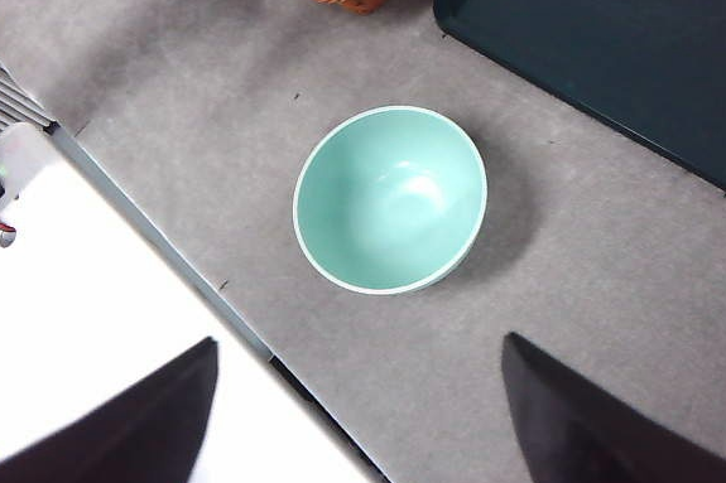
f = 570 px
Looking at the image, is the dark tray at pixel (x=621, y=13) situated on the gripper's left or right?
Right for the dark tray at pixel (x=621, y=13).
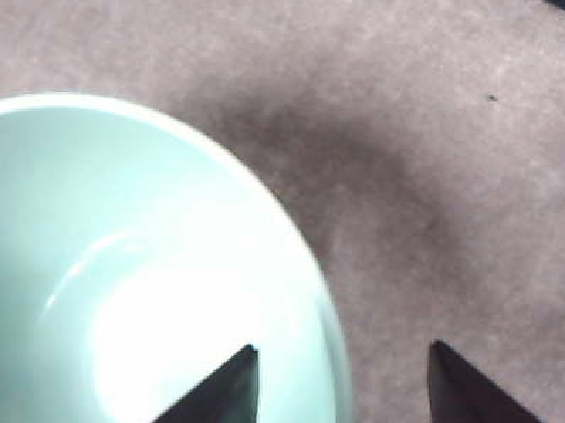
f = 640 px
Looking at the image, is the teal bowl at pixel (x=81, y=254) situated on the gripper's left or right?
Left for the teal bowl at pixel (x=81, y=254).
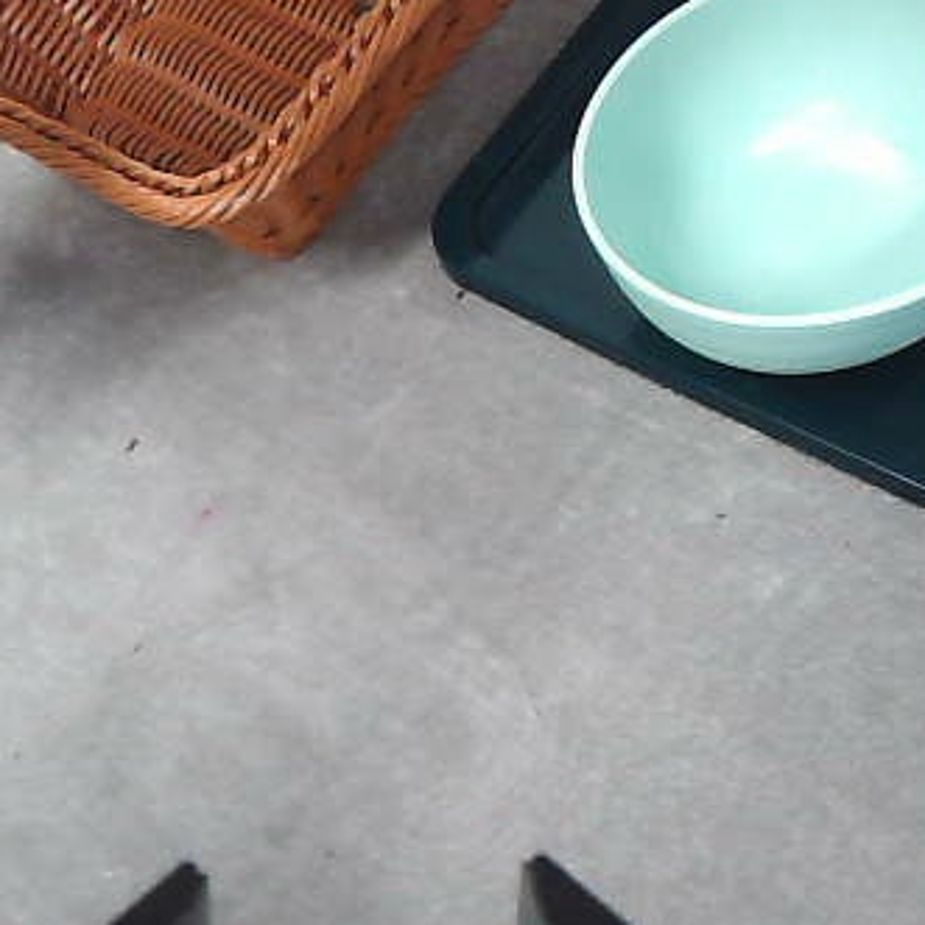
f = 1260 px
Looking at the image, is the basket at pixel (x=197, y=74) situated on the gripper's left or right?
Left for the basket at pixel (x=197, y=74).
